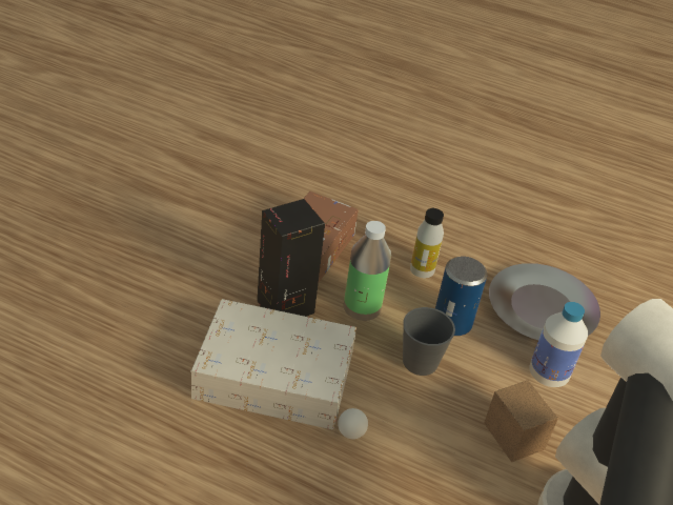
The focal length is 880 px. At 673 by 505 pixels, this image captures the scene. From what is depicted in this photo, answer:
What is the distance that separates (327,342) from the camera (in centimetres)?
130.4

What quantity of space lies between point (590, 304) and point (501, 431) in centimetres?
34.9

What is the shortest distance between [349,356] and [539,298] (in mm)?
402

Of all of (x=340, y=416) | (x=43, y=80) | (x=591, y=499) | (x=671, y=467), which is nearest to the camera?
(x=671, y=467)

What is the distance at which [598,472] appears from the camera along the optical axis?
106.8 centimetres

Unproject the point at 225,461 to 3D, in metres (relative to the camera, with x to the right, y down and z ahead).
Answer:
(-0.152, 0.286, 1.208)

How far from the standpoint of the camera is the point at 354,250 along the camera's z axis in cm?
136.5

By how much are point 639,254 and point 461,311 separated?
450 mm

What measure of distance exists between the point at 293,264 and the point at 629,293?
62.1 cm

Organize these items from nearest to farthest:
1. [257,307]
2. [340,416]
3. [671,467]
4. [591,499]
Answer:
[671,467] → [591,499] → [340,416] → [257,307]

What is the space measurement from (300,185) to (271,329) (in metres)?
0.444

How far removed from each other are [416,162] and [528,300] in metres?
0.415

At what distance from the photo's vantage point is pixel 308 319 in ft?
4.381

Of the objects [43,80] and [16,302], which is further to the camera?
[43,80]

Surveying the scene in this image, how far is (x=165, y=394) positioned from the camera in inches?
50.50

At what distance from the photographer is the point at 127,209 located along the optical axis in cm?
158.0

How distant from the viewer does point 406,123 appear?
1880 mm

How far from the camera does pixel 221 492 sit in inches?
46.08

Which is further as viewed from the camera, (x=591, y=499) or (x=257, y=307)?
(x=257, y=307)

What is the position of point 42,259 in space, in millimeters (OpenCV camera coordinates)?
(-489, 11, 1465)

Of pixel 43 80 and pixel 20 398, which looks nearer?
pixel 20 398

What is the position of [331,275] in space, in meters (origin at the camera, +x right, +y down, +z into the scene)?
(-0.008, 0.039, 1.506)

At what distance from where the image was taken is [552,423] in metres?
1.229
